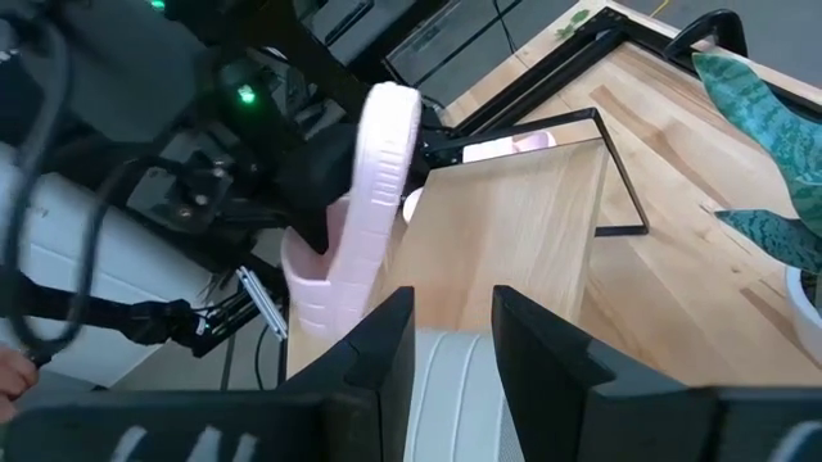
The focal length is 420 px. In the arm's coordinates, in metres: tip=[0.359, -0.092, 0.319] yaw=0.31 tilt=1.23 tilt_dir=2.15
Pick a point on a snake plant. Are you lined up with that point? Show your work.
Snake plant: pixel (786, 134)
Going straight down, the gripper lands: below the image
Offset right in the image ≈ 0.131 m
Offset up in the image ≈ 0.127 m
Image right, in the arm's axes = (cos(yaw), sin(yaw)) = (cos(0.31), sin(0.31)) = (0.952, 0.305)
Image up, in the arm's axes = (-sin(yaw), cos(yaw)) = (-0.305, 0.952)
Move = offset right × image right + offset up × image up = 0.131 × (0.952, 0.305) + 0.127 × (-0.305, 0.952) = (0.086, 0.161) m
New position = tip + move = (0.359, -0.092) + (0.086, 0.161) = (0.445, 0.069) m
Length of the move = √(0.086² + 0.161²) = 0.183 m
Lined up (within 0.02 m)? 0.183 ≥ 0.02, so no
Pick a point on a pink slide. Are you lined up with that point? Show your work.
Pink slide: pixel (335, 275)
Going straight down, the gripper lands: below the image
Offset right in the image ≈ -0.127 m
Offset up in the image ≈ 0.110 m
Image right, in the arm's axes = (cos(yaw), sin(yaw)) = (cos(0.31), sin(0.31)) = (0.952, 0.305)
Image up, in the arm's axes = (-sin(yaw), cos(yaw)) = (-0.305, 0.952)
Move = offset right × image right + offset up × image up = -0.127 × (0.952, 0.305) + 0.110 × (-0.305, 0.952) = (-0.154, 0.066) m
New position = tip + move = (0.359, -0.092) + (-0.154, 0.066) = (0.205, -0.026) m
Length of the move = √((-0.154)² + 0.066²) = 0.168 m
Lined up (within 0.02 m)? 0.168 ≥ 0.02, so no
